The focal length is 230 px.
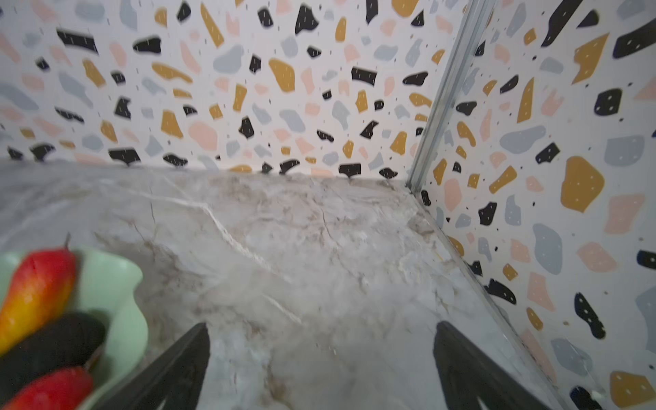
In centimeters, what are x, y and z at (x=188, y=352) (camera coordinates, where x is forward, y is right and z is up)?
(7.9, -4.6, -4.8)

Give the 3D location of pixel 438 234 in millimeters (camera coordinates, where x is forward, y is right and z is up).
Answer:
(413, 207, -55)

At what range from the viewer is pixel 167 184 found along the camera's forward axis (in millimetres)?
437

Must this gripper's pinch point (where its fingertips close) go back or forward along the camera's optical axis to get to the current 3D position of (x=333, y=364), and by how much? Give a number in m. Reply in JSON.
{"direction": "forward", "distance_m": 0.138}

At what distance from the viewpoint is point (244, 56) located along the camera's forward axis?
0.42 m

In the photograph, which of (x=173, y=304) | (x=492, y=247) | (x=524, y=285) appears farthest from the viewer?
(x=492, y=247)

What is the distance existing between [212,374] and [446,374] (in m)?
0.22

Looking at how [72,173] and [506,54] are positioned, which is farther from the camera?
[72,173]

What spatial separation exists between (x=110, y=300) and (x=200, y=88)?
1.212 ft

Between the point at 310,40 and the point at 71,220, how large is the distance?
1.535 feet

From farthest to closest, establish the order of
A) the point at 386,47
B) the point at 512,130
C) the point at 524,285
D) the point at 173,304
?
1. the point at 386,47
2. the point at 512,130
3. the point at 524,285
4. the point at 173,304

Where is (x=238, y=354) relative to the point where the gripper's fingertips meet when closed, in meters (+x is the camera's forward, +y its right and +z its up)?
(0.136, -0.083, -0.092)

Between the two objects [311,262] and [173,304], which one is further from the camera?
[311,262]

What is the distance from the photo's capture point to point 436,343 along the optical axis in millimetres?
94

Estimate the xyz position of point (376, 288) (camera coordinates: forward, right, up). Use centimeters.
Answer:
(30.8, 7.1, -10.9)

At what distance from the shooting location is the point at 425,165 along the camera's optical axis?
554 mm

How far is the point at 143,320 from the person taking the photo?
0.18 metres

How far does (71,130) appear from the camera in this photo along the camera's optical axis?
45.7 cm

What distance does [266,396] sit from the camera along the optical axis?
0.21 m

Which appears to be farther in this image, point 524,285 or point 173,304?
point 524,285

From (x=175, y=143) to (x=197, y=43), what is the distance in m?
0.19

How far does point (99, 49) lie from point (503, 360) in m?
0.73

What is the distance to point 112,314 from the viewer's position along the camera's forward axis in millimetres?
215

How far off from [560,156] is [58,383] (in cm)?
53.5

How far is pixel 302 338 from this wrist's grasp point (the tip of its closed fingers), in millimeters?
179

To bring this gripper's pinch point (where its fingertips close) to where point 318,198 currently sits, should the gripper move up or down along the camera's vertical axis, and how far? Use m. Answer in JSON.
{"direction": "up", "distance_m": 0.056}

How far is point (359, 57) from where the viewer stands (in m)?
0.44
